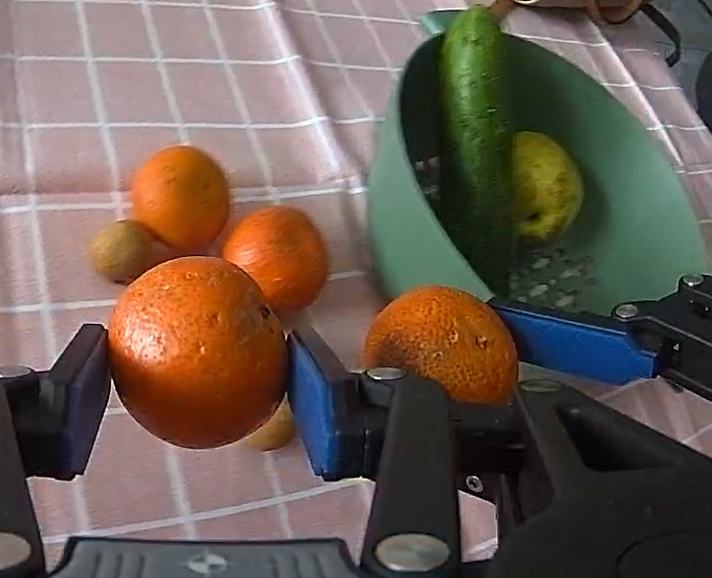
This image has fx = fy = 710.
range pixel (695, 37) to the small brown kiwi located at (123, 249) (millimetres)	2057
closer one (the small brown kiwi located at (123, 249), pixel (581, 215))	small brown kiwi located at (123, 249)
pixel (581, 215) ↔ pixel (640, 74) distance (millimetres)	265
pixel (58, 64) distance from lens (millimetres)	318
camera depth of pixel (151, 120) (millimetres)	326
pixel (695, 37) vs pixel (640, 74) nearer	pixel (640, 74)
farther one between pixel (653, 255) and pixel (599, 367)	pixel (653, 255)
point-to-point distance pixel (151, 120)–pixel (599, 367) (millimetres)	237
